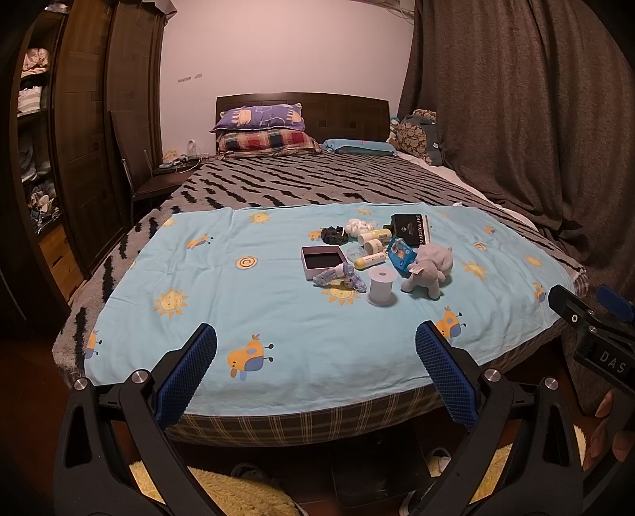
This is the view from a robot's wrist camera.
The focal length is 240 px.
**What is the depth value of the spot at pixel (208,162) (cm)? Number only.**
142.9

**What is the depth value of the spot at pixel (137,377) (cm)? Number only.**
6.0

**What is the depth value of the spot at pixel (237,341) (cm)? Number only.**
29.7

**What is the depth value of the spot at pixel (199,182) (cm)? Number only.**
100.2

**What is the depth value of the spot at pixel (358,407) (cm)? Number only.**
26.9

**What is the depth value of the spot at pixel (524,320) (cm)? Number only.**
33.3

